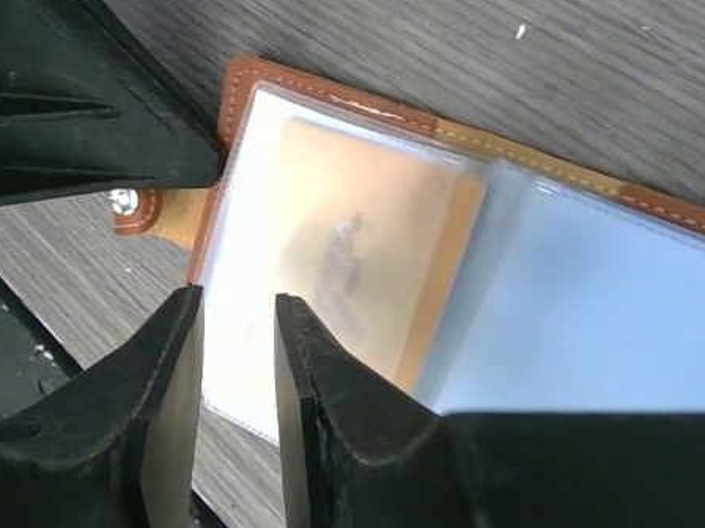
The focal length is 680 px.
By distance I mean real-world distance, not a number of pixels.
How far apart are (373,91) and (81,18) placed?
0.244 feet

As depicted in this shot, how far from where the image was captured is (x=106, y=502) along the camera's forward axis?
6.0 centimetres

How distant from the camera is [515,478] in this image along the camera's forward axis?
35 mm

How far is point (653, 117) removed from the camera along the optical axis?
0.498ft

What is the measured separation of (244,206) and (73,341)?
102 mm

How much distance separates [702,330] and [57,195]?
0.153 meters

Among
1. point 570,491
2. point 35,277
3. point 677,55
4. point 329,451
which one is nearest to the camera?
point 570,491

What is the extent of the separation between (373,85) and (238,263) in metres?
0.060

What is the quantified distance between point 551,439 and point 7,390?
27.5cm

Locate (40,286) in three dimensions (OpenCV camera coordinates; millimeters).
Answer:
(-118, 9, 243)

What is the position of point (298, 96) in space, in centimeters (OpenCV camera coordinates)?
(-1.5, -4.4, 17.8)

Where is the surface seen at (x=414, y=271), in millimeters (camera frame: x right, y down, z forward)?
(14, 2, 170)

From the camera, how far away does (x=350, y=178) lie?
6.80 inches

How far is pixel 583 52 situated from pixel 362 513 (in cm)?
13.1

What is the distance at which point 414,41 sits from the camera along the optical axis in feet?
0.554

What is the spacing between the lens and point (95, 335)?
0.770 feet

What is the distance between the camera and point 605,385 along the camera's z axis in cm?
16.0

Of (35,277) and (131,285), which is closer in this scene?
(131,285)

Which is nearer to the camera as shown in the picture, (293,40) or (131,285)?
(293,40)

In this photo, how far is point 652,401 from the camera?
0.515 ft

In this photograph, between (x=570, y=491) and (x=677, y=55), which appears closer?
(x=570, y=491)

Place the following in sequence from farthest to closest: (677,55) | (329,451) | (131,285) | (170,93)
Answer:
(131,285), (170,93), (677,55), (329,451)

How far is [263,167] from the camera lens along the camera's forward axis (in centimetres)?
18.1
